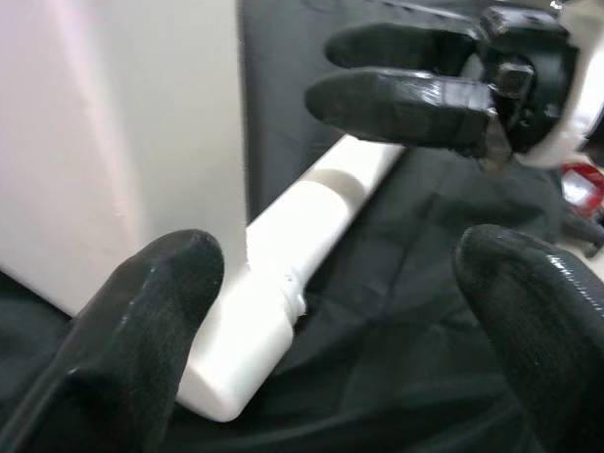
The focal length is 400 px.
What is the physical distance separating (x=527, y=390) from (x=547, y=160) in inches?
4.52

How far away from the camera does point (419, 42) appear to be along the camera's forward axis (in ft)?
0.59

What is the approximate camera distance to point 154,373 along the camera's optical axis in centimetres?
6.6

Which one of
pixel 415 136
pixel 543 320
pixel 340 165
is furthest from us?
pixel 340 165

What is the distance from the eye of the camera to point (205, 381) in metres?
0.11

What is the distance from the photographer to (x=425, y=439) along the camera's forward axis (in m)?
0.15

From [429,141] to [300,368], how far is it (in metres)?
0.10

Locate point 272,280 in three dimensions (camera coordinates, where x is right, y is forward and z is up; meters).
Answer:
(-0.010, 0.142, -0.019)

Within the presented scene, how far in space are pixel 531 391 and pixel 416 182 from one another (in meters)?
0.19

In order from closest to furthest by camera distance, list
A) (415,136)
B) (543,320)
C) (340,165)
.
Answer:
(543,320), (415,136), (340,165)

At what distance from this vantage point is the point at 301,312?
153 millimetres

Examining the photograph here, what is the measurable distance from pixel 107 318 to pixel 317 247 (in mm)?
113

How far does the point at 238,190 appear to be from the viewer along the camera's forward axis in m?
0.11

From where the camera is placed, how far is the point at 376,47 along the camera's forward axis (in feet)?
0.61

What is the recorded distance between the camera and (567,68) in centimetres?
14.1

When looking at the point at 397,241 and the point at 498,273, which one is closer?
the point at 498,273

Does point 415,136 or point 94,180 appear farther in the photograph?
point 415,136

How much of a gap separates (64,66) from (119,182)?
2.1 centimetres

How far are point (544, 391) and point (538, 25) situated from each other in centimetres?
13.9

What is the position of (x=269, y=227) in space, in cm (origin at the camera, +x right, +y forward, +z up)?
(-1.3, 16.3, 0.0)

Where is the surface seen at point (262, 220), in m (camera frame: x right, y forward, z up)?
(-0.016, 0.168, 0.003)

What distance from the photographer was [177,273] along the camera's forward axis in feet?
0.25

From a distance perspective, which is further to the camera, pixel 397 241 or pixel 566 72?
pixel 397 241
